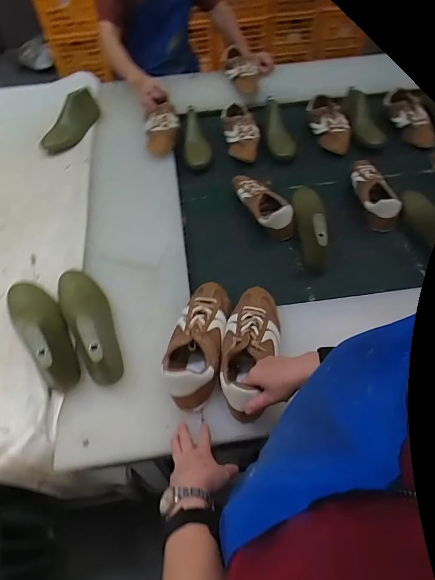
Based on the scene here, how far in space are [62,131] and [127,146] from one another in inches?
7.78

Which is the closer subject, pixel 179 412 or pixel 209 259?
pixel 179 412

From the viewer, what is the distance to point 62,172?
1.12 m

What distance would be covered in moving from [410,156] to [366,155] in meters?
0.12

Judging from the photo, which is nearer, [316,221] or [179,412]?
[179,412]

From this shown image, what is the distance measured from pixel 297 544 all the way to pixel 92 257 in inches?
28.71

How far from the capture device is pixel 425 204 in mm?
944

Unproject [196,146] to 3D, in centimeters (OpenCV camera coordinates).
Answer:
(-6.1, -41.5, 107.8)

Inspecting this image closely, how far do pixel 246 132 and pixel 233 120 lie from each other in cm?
7.9

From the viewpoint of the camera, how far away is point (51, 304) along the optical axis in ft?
2.47

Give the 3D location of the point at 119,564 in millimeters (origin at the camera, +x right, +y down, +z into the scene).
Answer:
(-272, 761, 1036)

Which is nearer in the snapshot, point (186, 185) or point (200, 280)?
point (200, 280)

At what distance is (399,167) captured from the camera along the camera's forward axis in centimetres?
107.5

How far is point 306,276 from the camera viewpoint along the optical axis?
2.861 ft

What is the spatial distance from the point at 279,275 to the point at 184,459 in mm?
479

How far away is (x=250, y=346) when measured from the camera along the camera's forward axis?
0.63m

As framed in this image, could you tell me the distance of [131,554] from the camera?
3.500 feet

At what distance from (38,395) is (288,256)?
608 millimetres

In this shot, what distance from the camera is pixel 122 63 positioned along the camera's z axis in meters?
1.38

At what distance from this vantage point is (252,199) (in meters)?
0.95

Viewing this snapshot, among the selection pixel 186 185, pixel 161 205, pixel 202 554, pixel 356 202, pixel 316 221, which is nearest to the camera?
pixel 202 554

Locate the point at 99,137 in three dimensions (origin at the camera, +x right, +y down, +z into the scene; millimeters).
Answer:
(-320, -415, 1015)

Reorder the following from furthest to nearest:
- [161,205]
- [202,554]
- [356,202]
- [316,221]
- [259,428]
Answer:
[161,205] > [356,202] > [316,221] > [259,428] > [202,554]
